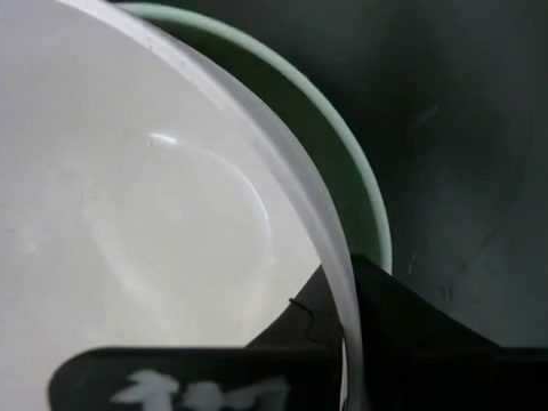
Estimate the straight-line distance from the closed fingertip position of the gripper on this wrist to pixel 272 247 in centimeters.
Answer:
4.2

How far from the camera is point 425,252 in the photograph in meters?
0.176

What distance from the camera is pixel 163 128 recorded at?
139 mm

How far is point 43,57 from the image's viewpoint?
124 millimetres

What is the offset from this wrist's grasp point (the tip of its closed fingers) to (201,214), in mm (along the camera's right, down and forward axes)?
(-50, -15, 44)

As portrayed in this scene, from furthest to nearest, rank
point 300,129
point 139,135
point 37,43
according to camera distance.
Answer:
point 300,129, point 139,135, point 37,43

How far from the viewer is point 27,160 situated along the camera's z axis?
14.6 cm

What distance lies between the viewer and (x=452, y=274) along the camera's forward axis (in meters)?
0.176

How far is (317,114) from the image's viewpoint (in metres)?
0.161

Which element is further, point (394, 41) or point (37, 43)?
point (394, 41)

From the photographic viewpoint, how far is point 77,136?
0.473 feet

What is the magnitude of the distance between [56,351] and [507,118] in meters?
0.208

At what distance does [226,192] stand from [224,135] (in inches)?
0.95

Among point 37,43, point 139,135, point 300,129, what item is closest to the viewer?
point 37,43

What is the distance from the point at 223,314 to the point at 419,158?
109 mm

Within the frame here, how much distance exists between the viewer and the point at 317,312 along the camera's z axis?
0.223 feet

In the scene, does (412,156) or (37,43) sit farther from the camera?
(412,156)

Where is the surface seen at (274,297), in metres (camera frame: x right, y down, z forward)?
(0.001, 0.035, 0.140)

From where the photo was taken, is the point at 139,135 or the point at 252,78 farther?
the point at 252,78

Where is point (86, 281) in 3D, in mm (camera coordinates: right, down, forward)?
(-77, 31, 159)

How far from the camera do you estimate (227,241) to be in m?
0.151

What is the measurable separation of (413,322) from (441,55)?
125 millimetres

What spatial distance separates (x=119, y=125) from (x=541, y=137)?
0.170 m

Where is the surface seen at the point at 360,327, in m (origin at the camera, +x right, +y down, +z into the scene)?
(0.020, 0.028, 0.082)

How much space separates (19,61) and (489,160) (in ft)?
0.589

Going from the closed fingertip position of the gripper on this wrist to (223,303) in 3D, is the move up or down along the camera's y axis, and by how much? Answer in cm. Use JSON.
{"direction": "down", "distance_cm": 2.1}

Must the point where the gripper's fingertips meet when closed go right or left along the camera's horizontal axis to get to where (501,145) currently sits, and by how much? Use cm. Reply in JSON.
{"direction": "right", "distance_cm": 7.7}
